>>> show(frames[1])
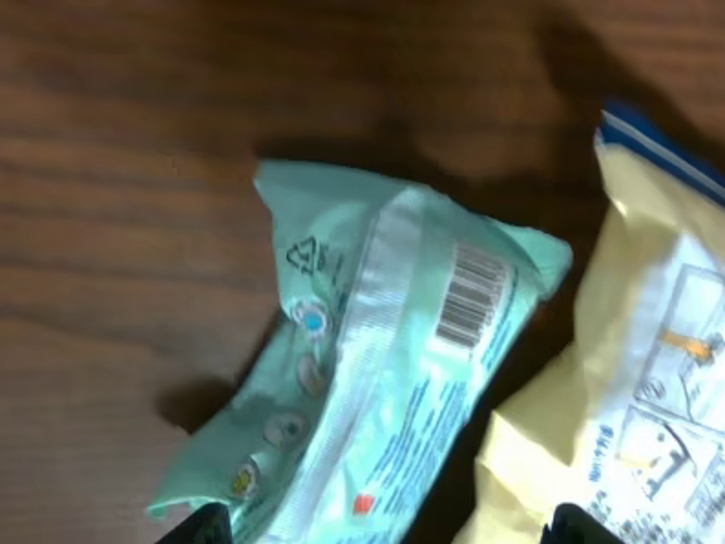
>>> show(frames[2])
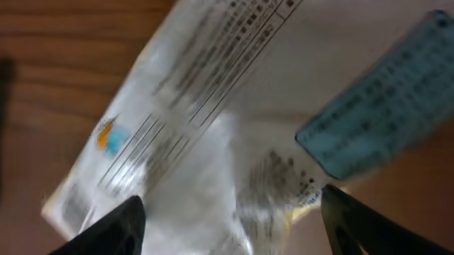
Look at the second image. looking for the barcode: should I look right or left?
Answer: left
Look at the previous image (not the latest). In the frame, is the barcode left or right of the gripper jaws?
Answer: right
